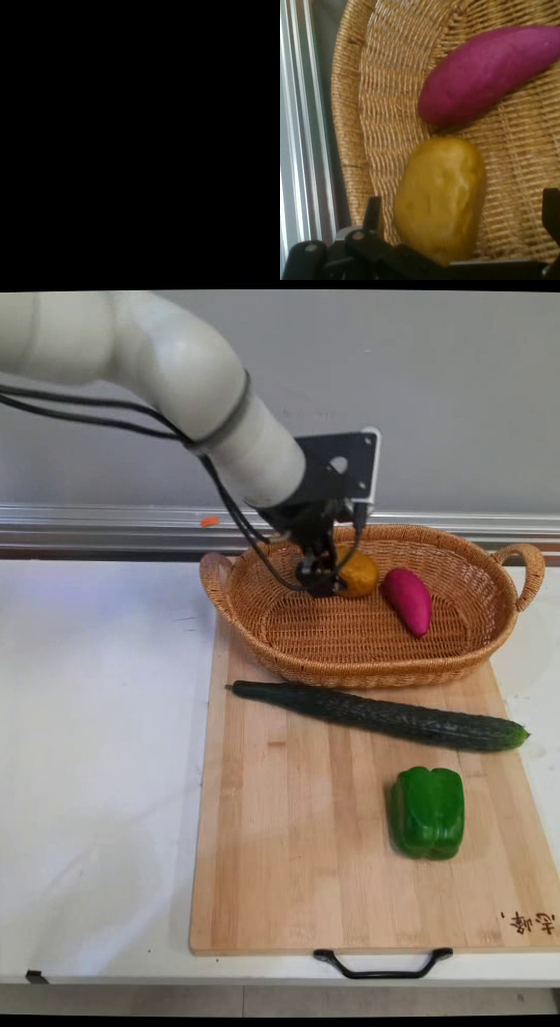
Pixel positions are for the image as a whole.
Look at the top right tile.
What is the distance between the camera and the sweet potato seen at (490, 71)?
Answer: 24.1 centimetres
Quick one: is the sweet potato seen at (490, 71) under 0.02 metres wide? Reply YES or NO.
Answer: NO
